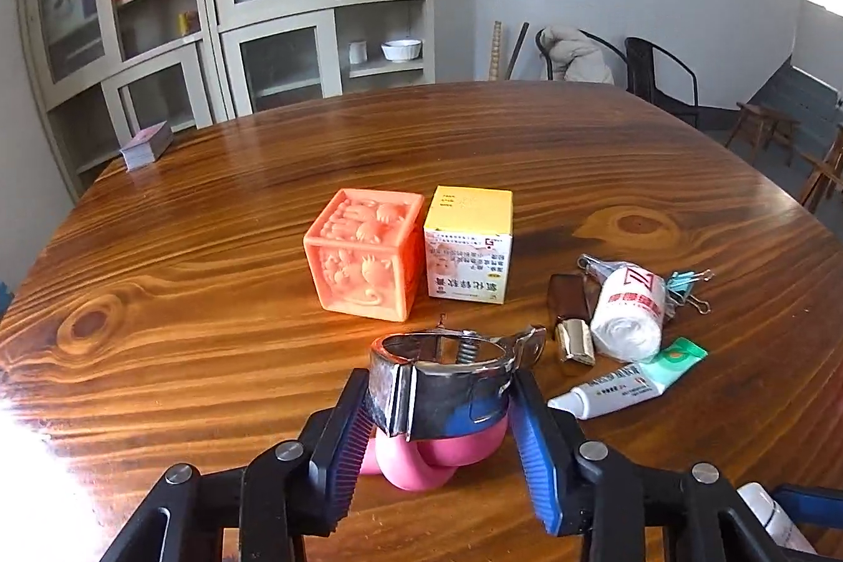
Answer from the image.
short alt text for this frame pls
Gripper holding metal clamp above wooden table

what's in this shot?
A gripper with blue-lined fingers holds a metal clamp over a wooden table, with an orange embossed cube, a small carton, a tube and other small items around it.

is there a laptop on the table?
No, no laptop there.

Is the white roll at (629,314) or the card deck at (146,145) the nearer one? Answer in a sentence.
Pretty sure it's the white roll.

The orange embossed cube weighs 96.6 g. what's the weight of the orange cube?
The orange cube weighs 96.6 g.

Width of the yellow carton at (470,245) greater than 0.099m? Answer yes or no.
No

